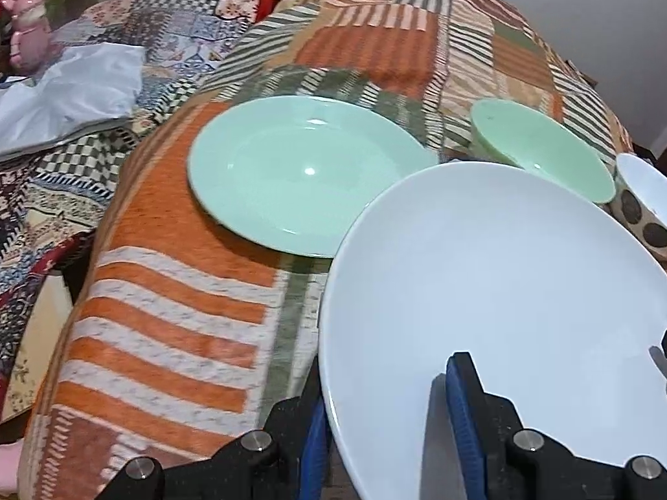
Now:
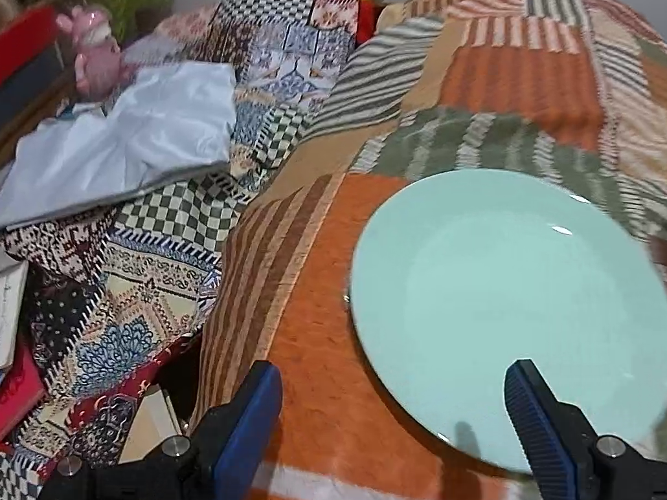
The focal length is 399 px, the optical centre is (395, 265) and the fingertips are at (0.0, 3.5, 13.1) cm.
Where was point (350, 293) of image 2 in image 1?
[191, 160]
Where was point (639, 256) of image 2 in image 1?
[428, 157]
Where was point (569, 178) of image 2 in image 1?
[380, 108]
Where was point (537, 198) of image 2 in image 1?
[340, 113]
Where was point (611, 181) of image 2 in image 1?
[421, 113]
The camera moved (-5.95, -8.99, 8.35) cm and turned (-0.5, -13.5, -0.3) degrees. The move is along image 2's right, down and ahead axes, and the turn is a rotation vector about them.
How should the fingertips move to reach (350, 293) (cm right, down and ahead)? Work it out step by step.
Same point in image 1: (191, 160)
Lens distortion: too large to triangulate
Depth ≈ 17.9 cm
Right of the camera = (x − centre x) × depth ÷ focal length = (350 − 395) × 17.9 ÷ 399 = -2.0 cm
Down from the camera = (y − centre y) × depth ÷ focal length = (293 − 265) × 17.9 ÷ 399 = 1.3 cm
Offset = (right, down, depth) − fingertips = (-2.0, 1.3, 17.9) − (0.0, 3.5, 13.1) = (-2.0, -2.2, 4.8) cm
Between the fingers? no
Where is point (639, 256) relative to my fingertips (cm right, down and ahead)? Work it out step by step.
Same point in image 1: (428, 157)
Lens distortion: too large to triangulate
Depth ≈ 21.6 cm
Right of the camera ≈ 15.2 cm
Down from the camera ≈ -0.5 cm
Offset = (right, down, depth) − fingertips = (15.2, -0.5, 21.6) − (0.0, 3.5, 13.1) = (15.2, -4.0, 8.5) cm
Between the fingers? no
